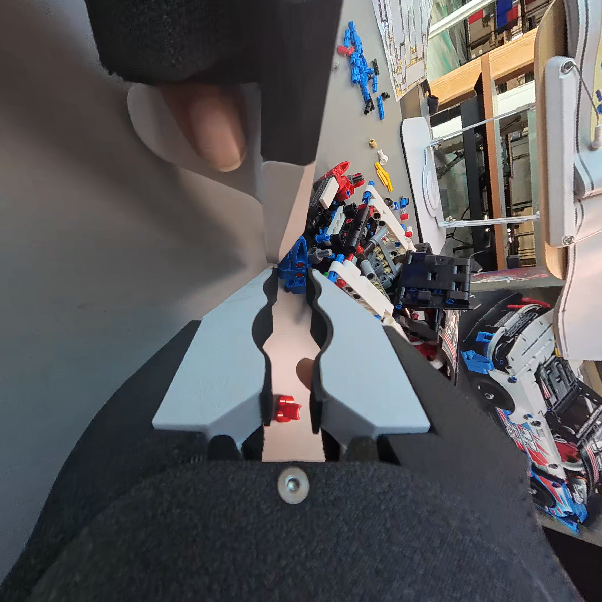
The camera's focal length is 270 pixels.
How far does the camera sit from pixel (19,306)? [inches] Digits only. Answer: 3.2
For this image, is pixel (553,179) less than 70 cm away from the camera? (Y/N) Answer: Y
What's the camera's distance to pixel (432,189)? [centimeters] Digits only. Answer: 44.5
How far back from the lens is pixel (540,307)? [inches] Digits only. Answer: 18.1
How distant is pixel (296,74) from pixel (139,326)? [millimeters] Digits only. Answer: 101
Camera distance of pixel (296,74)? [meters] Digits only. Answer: 0.054
